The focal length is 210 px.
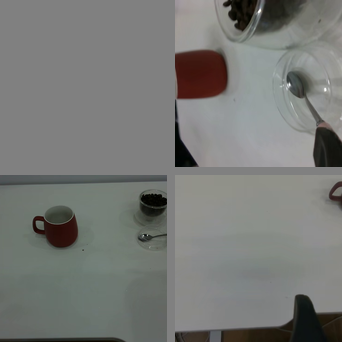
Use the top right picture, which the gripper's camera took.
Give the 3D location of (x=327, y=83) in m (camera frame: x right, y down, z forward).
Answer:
(0.057, 0.000, 0.178)

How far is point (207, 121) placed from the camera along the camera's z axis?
527mm

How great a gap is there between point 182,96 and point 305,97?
0.236 meters

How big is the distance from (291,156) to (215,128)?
0.885ft

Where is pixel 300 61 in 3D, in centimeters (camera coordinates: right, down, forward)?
(4.0, -2.1, 20.1)

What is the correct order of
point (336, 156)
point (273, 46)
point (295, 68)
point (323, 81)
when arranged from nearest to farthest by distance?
point (336, 156) < point (323, 81) < point (295, 68) < point (273, 46)

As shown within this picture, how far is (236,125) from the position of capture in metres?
0.368

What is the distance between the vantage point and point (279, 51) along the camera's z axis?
0.769 feet

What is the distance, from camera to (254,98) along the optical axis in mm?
298

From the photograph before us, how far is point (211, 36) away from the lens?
1.403 feet

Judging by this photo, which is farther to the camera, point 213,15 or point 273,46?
point 213,15

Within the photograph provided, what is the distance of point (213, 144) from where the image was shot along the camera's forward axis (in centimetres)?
50.4

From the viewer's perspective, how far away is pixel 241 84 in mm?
330

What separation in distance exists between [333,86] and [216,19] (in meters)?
0.281

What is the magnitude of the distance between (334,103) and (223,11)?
0.833ft

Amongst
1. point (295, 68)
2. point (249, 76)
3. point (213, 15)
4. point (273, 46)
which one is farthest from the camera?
point (213, 15)

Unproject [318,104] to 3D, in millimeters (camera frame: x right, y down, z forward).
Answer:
(53, 18, 189)

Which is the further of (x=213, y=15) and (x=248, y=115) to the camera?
(x=213, y=15)

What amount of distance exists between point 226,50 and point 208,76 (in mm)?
55

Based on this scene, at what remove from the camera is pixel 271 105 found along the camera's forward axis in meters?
0.263

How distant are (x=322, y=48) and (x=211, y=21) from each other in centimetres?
29.4

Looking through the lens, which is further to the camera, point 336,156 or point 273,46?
point 273,46

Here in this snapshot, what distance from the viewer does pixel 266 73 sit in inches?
10.36
